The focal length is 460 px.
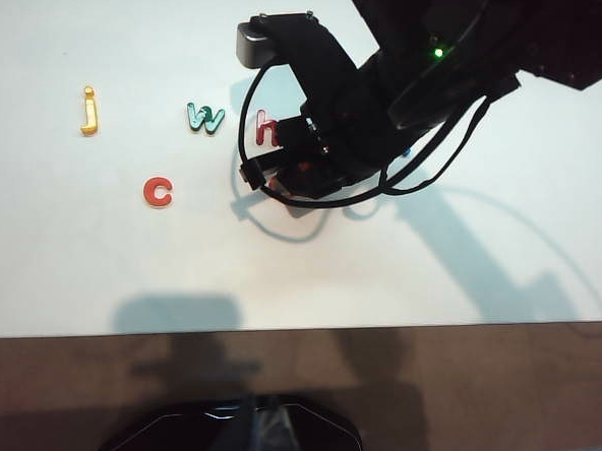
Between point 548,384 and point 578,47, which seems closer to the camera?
point 578,47

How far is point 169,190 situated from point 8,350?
91.2 cm

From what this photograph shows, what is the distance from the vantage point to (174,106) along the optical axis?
40.7 cm

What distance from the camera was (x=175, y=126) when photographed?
402 mm

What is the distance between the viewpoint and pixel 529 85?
0.469 metres

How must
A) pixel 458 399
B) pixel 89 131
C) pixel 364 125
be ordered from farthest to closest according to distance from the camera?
pixel 458 399 → pixel 89 131 → pixel 364 125

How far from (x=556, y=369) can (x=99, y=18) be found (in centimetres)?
127.7

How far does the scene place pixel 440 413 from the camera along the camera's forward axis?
3.696 ft

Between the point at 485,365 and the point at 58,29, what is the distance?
1.152 m

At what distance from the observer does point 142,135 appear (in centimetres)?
39.6

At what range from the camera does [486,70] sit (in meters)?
0.195

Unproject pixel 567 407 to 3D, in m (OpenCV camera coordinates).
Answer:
(0.680, 0.466, 1.173)

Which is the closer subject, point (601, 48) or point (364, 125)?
point (601, 48)

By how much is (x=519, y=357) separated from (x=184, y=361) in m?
0.841

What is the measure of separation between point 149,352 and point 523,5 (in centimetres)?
108.0

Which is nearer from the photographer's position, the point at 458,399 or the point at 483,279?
the point at 483,279

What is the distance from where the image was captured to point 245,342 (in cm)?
111.5

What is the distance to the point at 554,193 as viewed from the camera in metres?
0.443

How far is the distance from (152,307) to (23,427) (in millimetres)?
896

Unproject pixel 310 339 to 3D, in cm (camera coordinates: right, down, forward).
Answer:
(2.4, 28.3, 113.7)

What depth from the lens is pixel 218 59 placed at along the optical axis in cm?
42.4

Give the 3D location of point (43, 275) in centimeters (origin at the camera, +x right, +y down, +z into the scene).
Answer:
(-19.7, 3.9, 35.7)

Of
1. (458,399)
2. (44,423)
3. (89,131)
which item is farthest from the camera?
(458,399)
